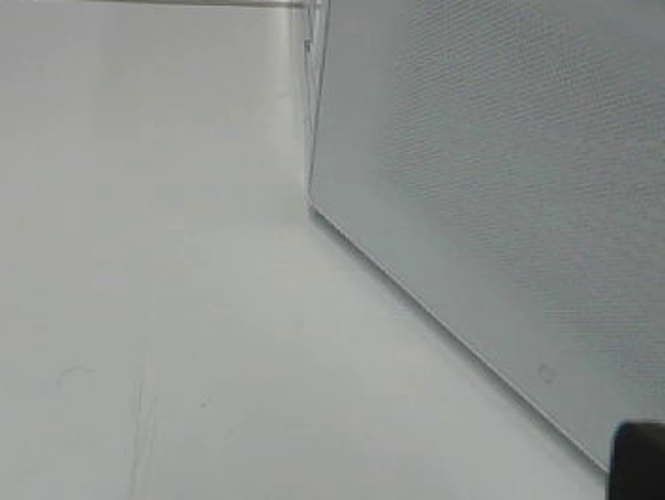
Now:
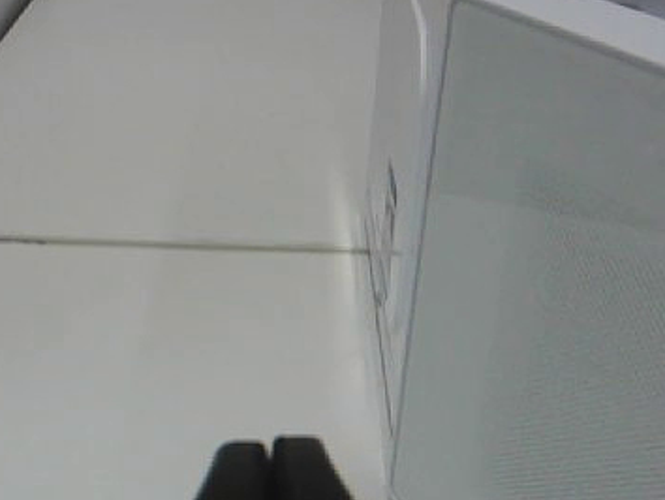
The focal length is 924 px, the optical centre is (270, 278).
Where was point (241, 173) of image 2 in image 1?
out of view
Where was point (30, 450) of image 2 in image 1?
[10, 173]
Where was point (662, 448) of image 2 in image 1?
[499, 142]
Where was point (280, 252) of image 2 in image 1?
[222, 7]
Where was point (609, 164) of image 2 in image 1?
out of view
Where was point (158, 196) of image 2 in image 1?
out of view
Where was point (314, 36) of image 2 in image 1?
out of view
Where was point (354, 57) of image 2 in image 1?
out of view
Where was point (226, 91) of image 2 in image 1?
out of view
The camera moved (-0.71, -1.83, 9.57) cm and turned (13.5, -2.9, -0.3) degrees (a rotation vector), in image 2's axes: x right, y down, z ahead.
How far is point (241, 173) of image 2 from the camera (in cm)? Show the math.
In image 1: out of view, so can't triangulate
Depth ≈ 73.5 cm
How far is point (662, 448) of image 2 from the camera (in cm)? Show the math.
In image 1: (499, 142)
Lens distortion: small
Corrected for the turn = (499, 142) rotated by (-13.5, 2.9, 0.3) degrees = (548, 362)
Shift in x = 548 - 662 = -114 px
Pixels from centre = 548 - 270 = 278 px
Depth = (focal length · move right - pixels from centre · move ahead) / shift = (924 · (-0.71) - 278 · 9.57) / (-114) = (-656.04 - 2660.46) / (-114) = -3316.5 / (-114) = 29.1 cm
